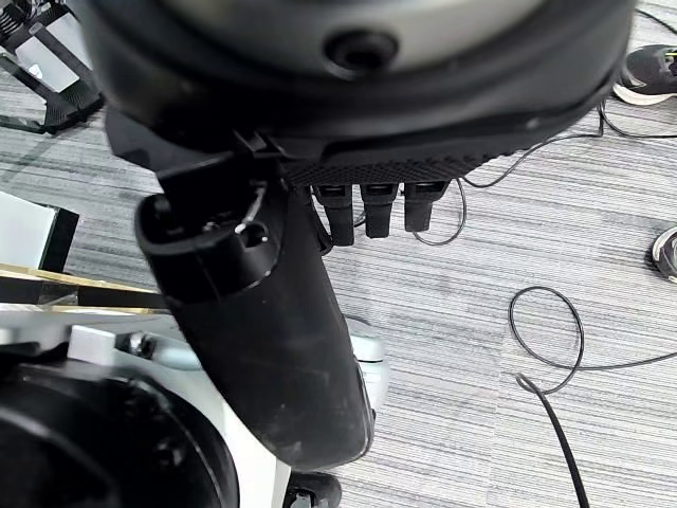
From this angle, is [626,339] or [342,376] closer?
[342,376]

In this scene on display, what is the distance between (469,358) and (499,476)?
7.89 inches

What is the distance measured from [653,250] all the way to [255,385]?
2.448 ft

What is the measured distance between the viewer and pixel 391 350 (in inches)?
22.99

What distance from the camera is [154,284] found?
644 mm

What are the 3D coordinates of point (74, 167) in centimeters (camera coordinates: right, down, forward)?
(-56.7, -20.5, 69.8)

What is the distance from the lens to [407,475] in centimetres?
56.1

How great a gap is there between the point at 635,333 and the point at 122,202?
1.001m

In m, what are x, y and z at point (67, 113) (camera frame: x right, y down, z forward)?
(-0.552, -0.305, 0.660)

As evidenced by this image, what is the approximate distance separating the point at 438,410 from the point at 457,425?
0.041m

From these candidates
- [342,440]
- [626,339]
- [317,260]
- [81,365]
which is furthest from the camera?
[626,339]

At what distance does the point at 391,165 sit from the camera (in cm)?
6.4

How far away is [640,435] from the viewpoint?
1.734 feet

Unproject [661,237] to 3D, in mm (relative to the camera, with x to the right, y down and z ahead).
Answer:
(555, -43, 544)

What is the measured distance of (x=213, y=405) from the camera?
0.163 m

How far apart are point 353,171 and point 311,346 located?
40 millimetres

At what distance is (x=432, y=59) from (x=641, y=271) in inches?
29.18

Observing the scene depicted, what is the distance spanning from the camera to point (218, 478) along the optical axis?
0.152 metres

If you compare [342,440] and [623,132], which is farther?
[623,132]

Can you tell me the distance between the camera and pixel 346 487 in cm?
56.4

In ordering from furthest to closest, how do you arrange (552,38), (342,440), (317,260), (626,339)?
(626,339), (342,440), (317,260), (552,38)

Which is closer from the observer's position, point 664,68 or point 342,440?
point 342,440

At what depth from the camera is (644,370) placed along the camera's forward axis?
540 mm
